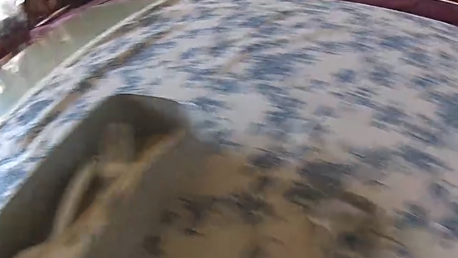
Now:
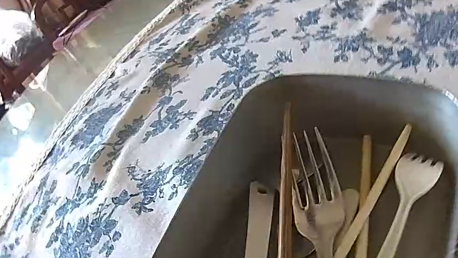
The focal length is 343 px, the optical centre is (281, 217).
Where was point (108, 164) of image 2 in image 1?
[34, 137]
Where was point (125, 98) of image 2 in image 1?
[58, 95]
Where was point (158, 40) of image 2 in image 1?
[94, 55]
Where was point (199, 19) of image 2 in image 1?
[127, 42]
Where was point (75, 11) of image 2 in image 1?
[57, 4]
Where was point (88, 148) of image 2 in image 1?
[25, 126]
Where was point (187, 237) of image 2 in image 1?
[48, 172]
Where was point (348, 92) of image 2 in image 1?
[151, 106]
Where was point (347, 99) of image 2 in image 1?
[151, 109]
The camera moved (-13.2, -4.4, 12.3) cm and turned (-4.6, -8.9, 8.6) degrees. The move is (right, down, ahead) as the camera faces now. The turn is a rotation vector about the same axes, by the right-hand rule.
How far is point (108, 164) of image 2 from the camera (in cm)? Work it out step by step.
In image 1: (34, 137)
Lens distortion: too large to triangulate
Depth ~ 28.9 cm
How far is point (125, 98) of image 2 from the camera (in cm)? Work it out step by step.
In image 1: (58, 95)
Lens distortion: too large to triangulate
Depth ~ 35.0 cm
